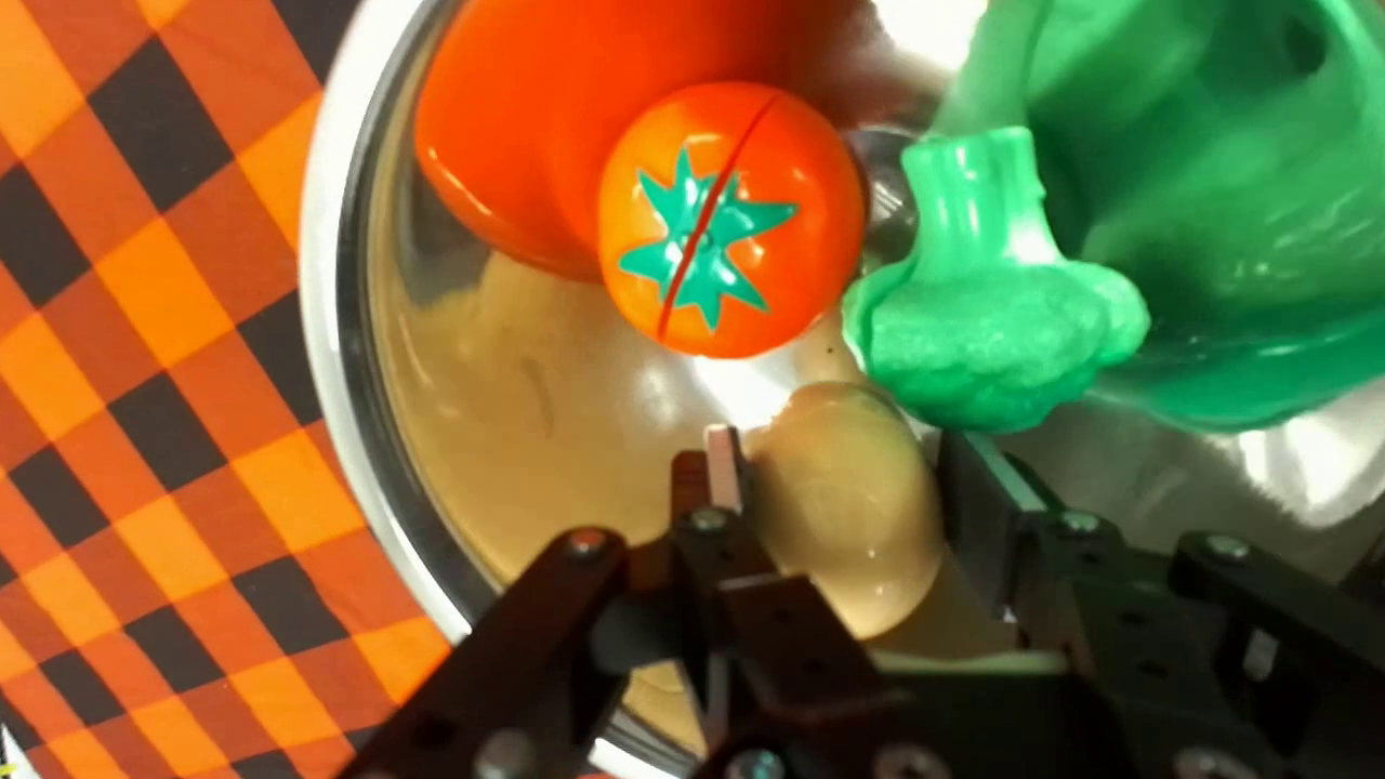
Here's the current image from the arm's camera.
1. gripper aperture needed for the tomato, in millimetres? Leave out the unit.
56
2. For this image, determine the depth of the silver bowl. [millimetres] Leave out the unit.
146
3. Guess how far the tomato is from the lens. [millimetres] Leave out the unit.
155
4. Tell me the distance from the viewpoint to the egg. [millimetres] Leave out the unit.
144
